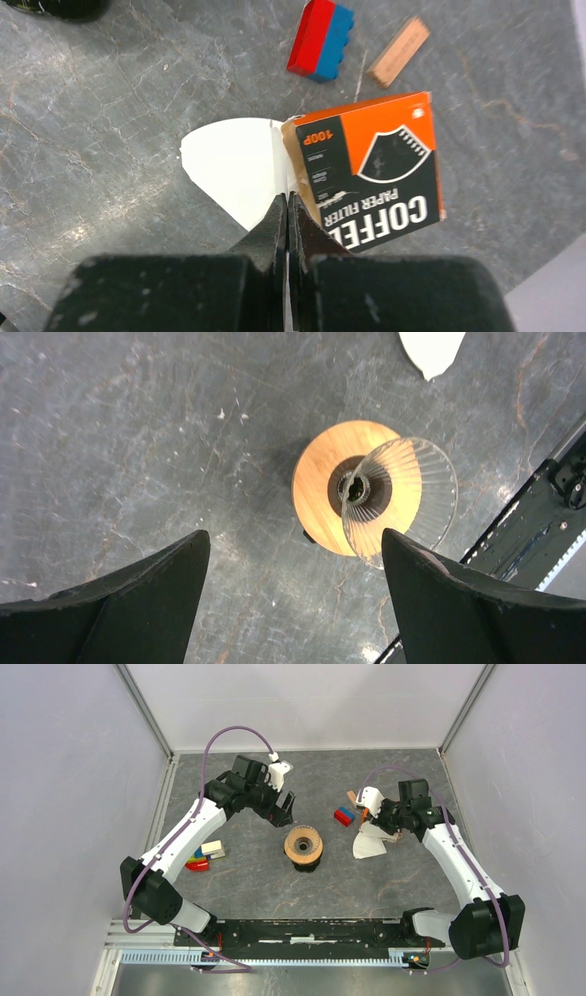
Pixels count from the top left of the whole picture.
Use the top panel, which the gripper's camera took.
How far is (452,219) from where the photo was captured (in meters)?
0.38

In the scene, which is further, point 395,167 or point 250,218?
point 250,218

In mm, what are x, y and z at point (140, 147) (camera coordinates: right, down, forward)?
(-134, -18, 265)

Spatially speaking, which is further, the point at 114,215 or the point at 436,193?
the point at 436,193

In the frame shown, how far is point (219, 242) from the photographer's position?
0.979ft

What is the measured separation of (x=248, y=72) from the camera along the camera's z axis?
28.0cm

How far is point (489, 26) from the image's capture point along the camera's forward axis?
34.6 centimetres

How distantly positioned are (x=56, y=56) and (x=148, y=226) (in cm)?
15.9

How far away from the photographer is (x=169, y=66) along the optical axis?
0.26m

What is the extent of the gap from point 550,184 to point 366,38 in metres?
0.35

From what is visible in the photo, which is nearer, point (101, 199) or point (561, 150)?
point (101, 199)

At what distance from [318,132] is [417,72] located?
0.16 metres

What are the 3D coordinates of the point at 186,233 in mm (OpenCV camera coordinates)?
(-102, 64, 288)

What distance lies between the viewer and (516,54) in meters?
0.36

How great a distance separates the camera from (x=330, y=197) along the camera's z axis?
0.26m

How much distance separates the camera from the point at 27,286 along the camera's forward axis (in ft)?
0.85

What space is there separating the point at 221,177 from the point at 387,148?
0.16m
